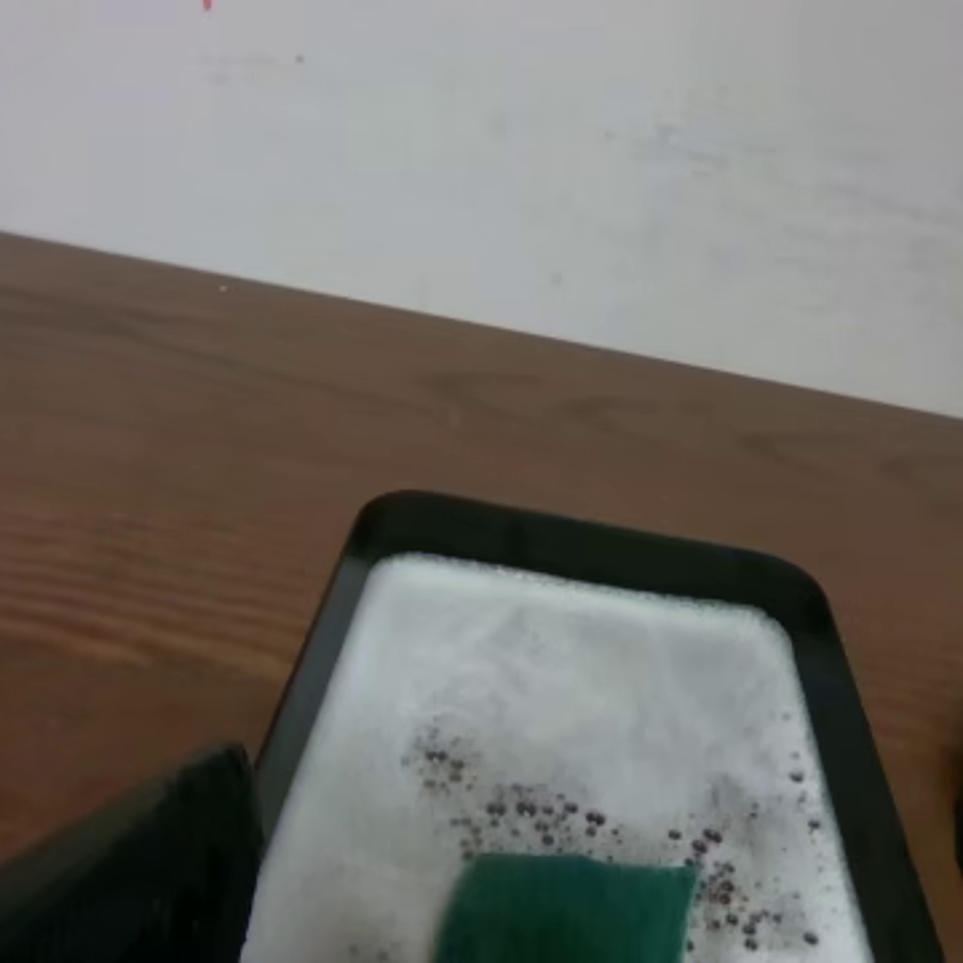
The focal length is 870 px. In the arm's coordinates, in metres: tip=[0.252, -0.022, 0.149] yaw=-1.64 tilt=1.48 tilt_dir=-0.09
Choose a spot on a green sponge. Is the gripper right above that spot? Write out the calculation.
Green sponge: at (541, 908)
Where the gripper would land: below the picture
Offset right in the picture ≈ 0.013 m
Offset up in the picture ≈ 0.071 m
Picture right, in the arm's axes = (cos(yaw), sin(yaw)) = (cos(-1.64), sin(-1.64)) = (-0.069, -0.998)
Picture up, in the arm's axes = (-sin(yaw), cos(yaw)) = (0.998, -0.069)
Move = offset right * picture right + offset up * picture up = 0.013 * (-0.069, -0.998) + 0.071 * (0.998, -0.069) = (0.070, -0.018) m
Goal = tip + move = (0.252, -0.022) + (0.070, -0.018) = (0.322, -0.040) m
Length of the move = sqrt(0.070^2 + (-0.018)^2) = 0.072 m
Lined up (within 0.02 m)? 0.072 >= 0.02, so no
